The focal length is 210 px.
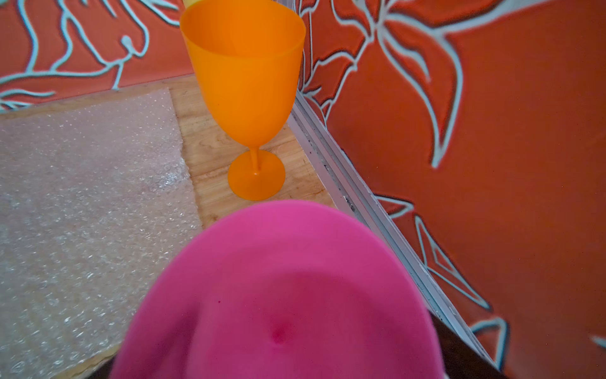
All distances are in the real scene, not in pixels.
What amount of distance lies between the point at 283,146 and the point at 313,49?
17.4 cm

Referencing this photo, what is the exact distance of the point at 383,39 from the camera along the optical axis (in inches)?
9.27

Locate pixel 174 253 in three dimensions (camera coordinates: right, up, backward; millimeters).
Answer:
(-128, -65, -221)

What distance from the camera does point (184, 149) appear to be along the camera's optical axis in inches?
11.59

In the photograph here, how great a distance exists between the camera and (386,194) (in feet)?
1.019

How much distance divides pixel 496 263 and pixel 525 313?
44mm

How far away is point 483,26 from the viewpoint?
0.157 m

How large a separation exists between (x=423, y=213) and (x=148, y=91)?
44.1 centimetres

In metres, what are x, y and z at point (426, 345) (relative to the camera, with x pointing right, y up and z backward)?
(0.040, -0.046, -0.066)

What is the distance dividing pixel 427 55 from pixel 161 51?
0.402 m

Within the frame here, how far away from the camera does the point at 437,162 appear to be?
225 millimetres

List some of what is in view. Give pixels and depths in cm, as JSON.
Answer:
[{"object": "worktop", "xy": [210, 147], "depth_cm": 29.9}]

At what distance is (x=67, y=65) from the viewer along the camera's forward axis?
320 millimetres

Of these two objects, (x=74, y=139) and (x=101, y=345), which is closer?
(x=101, y=345)

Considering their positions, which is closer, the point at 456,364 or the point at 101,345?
the point at 456,364

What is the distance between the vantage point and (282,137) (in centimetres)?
32.2

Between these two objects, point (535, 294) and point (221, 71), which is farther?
point (535, 294)

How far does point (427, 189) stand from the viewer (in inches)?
9.70
